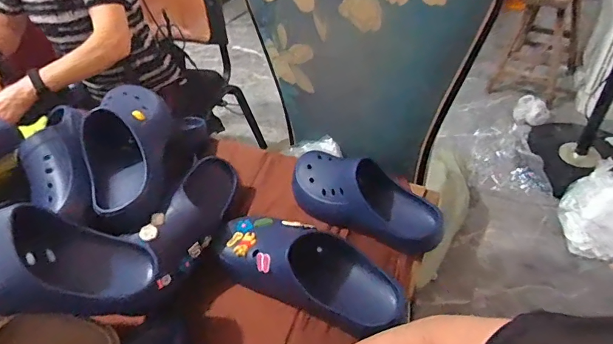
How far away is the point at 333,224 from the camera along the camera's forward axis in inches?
27.10

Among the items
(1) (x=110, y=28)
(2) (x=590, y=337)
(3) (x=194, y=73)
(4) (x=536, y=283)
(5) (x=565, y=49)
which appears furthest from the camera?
(5) (x=565, y=49)

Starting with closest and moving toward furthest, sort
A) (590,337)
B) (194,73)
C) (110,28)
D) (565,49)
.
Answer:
(590,337) < (110,28) < (194,73) < (565,49)

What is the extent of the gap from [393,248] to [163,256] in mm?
344

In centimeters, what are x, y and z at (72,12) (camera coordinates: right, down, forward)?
(-57.4, -39.2, 100.7)

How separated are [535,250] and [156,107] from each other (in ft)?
3.709

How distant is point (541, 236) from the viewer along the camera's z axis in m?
1.227

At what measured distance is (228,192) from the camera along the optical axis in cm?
73.2

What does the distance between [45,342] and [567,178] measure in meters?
1.520

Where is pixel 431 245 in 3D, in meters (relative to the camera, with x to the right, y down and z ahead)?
(0.191, 0.112, 0.624)

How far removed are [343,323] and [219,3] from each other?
1133 mm

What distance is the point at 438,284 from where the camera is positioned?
1224 mm

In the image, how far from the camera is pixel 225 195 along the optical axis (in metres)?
0.729

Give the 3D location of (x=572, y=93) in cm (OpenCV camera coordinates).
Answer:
(106.5, -31.4, 163.0)

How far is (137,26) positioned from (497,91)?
4.612 ft

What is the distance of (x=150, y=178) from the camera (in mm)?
604

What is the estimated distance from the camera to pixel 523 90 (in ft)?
5.547

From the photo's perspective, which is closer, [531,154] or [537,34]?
[531,154]

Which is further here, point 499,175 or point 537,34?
point 537,34

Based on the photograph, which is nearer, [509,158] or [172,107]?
[172,107]

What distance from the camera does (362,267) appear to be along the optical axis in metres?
0.586

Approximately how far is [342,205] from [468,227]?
845 mm

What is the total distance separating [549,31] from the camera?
159.9cm
